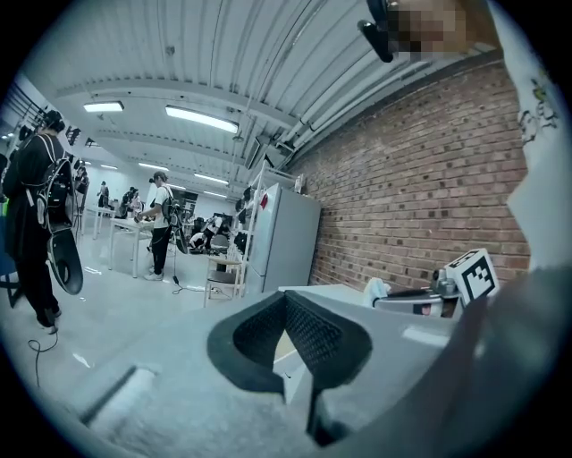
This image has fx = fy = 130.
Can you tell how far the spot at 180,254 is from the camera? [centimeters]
315

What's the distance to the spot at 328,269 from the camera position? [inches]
49

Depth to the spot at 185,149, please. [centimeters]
275

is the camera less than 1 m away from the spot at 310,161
No

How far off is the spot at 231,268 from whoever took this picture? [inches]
88

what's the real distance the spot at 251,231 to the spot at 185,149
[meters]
3.17

